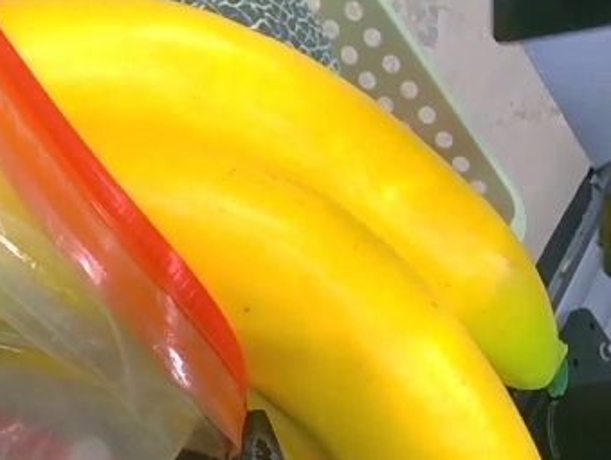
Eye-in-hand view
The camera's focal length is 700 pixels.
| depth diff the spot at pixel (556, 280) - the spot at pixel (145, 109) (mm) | 393 |
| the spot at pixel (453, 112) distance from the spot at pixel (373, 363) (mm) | 247 |
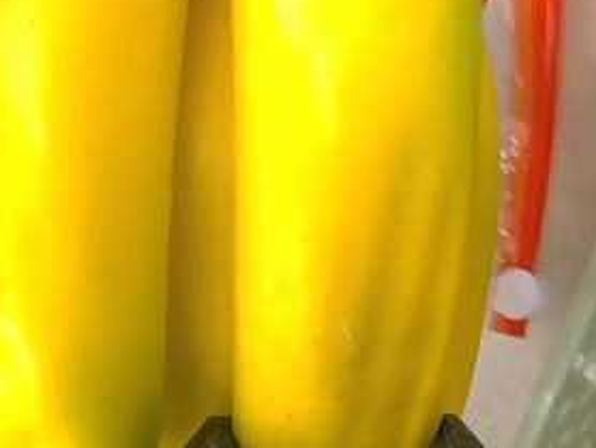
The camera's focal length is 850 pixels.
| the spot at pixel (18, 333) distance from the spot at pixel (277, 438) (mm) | 40 |
